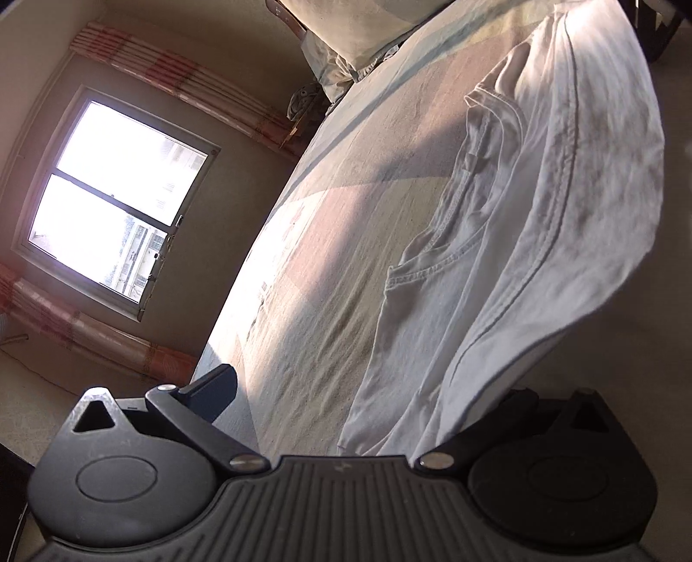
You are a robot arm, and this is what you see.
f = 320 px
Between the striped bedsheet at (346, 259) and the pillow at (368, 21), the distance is 72.4 cm.
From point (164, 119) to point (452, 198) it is 242.2 cm.
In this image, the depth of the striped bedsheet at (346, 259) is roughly 35.4 cm.
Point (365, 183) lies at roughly 40.8 cm from the camera.
